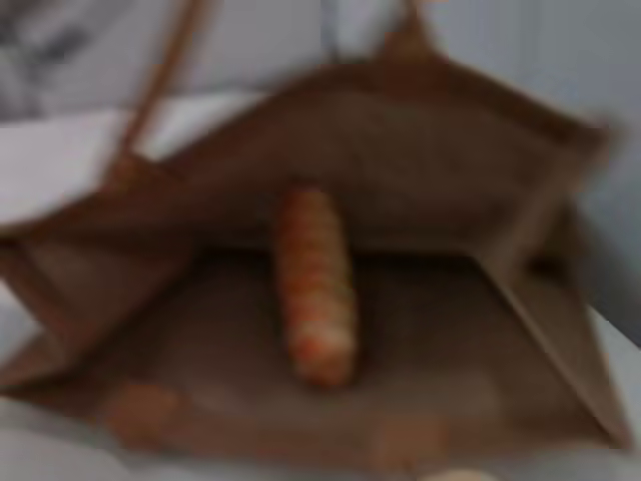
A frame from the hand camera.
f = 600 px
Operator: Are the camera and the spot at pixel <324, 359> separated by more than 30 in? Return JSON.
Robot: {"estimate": false}
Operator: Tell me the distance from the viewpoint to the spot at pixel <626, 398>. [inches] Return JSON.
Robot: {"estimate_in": 16.0}
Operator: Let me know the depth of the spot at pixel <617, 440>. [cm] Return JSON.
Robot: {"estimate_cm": 35.7}
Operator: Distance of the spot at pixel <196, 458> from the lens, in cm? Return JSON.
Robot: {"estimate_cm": 36.0}
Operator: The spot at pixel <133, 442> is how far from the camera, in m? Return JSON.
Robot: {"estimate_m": 0.365}
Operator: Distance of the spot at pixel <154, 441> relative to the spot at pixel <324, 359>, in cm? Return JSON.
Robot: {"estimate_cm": 11.2}
